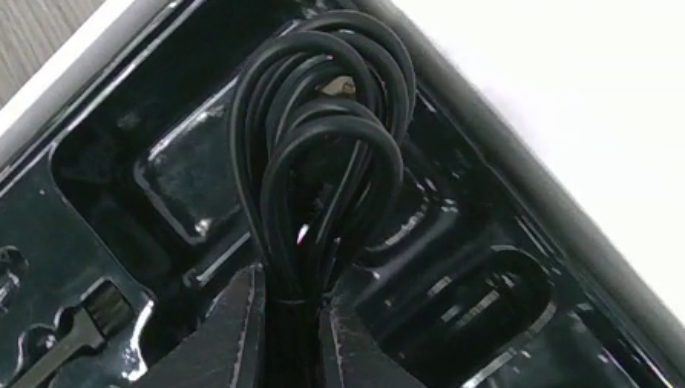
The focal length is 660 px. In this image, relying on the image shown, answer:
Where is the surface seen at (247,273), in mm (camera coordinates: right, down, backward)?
(-19, 16, -130)

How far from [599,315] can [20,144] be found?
17.1 centimetres

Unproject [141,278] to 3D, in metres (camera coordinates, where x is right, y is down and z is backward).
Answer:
(-0.059, 0.025, -0.192)

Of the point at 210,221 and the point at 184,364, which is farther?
the point at 210,221

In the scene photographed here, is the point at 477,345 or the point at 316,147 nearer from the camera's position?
the point at 316,147

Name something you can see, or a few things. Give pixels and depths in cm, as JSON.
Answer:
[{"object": "glossy black plastic tray", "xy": [173, 175], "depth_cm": 21.8}]

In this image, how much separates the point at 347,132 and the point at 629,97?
0.090 meters

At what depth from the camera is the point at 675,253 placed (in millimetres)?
166

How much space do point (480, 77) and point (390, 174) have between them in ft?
0.214

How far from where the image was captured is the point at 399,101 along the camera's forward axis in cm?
12.7

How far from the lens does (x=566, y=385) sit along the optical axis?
0.183m

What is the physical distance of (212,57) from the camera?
207 mm

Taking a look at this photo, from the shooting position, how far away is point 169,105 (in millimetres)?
212

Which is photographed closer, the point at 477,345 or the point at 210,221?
the point at 477,345

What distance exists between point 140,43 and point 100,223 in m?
0.054

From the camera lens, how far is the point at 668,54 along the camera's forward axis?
0.551 feet

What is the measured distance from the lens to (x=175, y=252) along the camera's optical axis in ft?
0.682

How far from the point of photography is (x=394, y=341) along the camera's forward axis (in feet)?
0.607
